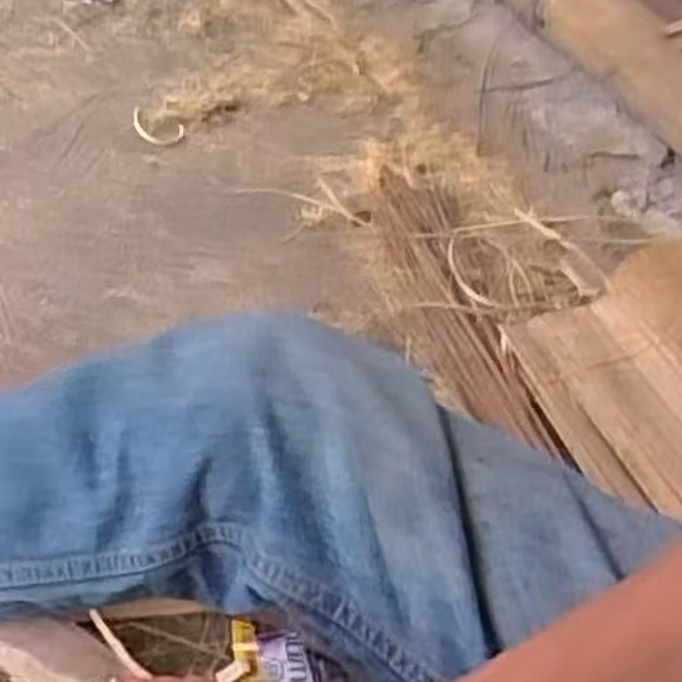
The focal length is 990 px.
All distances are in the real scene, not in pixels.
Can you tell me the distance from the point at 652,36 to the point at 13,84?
0.65m

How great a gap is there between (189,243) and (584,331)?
0.36m

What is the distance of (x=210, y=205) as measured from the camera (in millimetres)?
965

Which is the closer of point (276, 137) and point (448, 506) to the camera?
point (448, 506)

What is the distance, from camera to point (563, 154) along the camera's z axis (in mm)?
1007

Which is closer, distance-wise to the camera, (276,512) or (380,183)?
(276,512)

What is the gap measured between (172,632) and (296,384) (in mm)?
252

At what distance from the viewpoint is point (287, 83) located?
112.7 centimetres

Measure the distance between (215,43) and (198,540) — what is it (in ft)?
2.61

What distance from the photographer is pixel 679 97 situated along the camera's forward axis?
0.91m

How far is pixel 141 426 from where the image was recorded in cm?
52.1

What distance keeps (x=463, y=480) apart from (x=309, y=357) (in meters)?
0.10

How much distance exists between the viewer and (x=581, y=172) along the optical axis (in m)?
0.99

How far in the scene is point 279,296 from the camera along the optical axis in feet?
2.96

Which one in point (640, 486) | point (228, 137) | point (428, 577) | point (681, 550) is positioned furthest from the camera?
point (228, 137)

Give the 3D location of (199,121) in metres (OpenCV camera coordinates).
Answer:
(-0.152, -0.237, 1.046)

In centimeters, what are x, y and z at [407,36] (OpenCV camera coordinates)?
(7.6, -35.6, 115.4)

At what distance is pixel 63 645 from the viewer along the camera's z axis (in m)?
0.60

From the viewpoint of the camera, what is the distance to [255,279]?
2.989 ft

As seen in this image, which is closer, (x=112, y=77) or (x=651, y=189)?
(x=651, y=189)

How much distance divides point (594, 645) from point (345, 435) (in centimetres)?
15.7

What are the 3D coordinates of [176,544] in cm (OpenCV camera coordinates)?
(-8.7, 10.7, 52.4)

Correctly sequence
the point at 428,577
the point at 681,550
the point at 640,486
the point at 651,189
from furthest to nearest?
1. the point at 651,189
2. the point at 640,486
3. the point at 428,577
4. the point at 681,550
